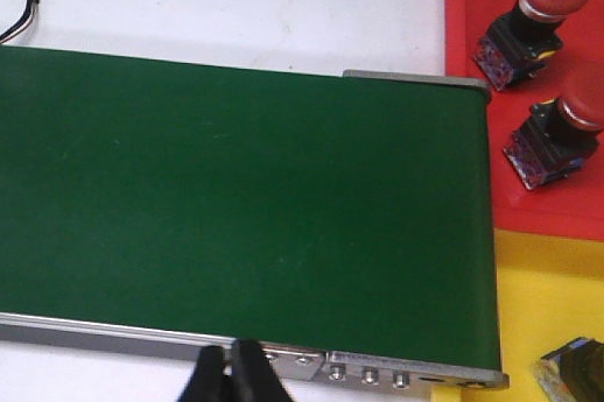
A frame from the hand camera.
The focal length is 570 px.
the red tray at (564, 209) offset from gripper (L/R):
Right 8 inches.
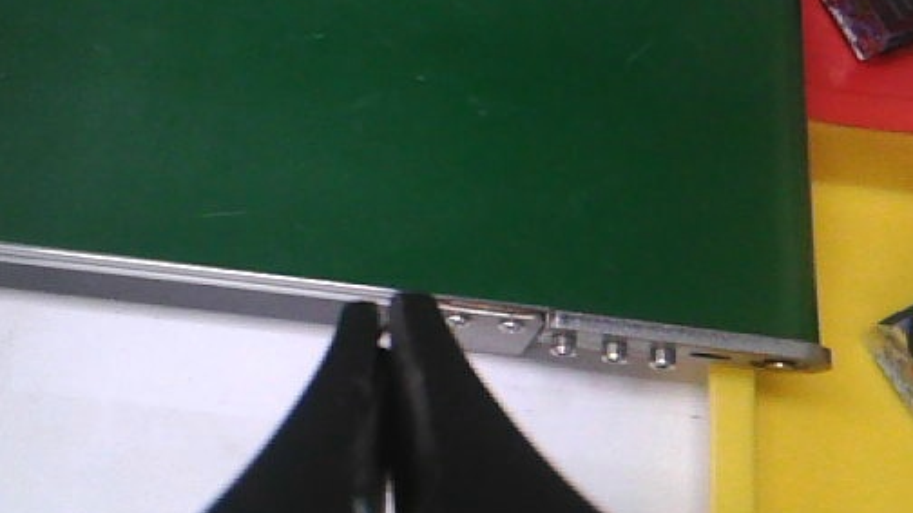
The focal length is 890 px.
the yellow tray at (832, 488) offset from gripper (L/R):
Right 6 inches.
